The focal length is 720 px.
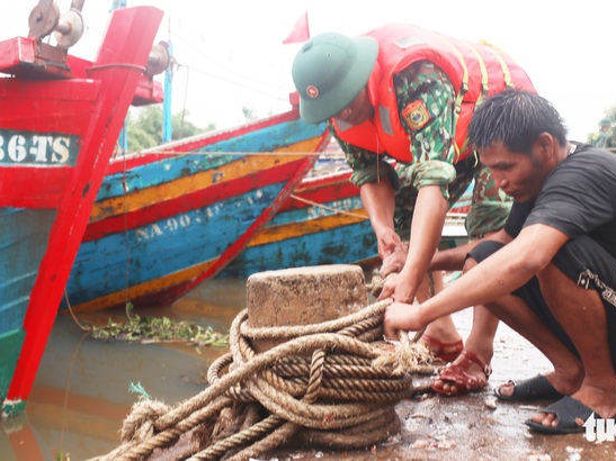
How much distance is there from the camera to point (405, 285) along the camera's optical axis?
2.21m

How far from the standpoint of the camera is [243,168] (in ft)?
25.7

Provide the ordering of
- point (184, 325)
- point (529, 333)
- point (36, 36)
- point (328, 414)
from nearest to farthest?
point (328, 414) → point (529, 333) → point (36, 36) → point (184, 325)

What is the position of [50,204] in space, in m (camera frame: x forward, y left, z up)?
(4.24, 1.54, 0.16)

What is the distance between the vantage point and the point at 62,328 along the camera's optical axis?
275 inches

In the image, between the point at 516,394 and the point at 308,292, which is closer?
the point at 308,292

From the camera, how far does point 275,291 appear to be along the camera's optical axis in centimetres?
207

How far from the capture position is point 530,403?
2439 millimetres

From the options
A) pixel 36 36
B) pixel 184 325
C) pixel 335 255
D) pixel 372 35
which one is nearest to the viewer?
pixel 372 35

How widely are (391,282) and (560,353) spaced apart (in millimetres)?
594

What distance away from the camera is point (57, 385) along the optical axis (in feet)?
17.0

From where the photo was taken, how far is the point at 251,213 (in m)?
8.00

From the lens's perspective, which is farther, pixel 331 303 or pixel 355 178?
pixel 355 178

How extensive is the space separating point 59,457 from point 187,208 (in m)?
5.09

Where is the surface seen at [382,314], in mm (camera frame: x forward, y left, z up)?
(2073, -215, -243)

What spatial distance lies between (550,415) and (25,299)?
130 inches

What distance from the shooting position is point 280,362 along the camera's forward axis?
1966 mm

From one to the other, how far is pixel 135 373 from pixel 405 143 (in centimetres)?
360

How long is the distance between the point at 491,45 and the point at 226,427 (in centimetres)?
201

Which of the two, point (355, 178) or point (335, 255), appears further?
point (335, 255)

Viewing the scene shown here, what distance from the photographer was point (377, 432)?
2048 mm

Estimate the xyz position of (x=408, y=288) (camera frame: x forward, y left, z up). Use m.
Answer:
(2.21, -0.31, -0.18)

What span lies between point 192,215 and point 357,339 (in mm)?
5871
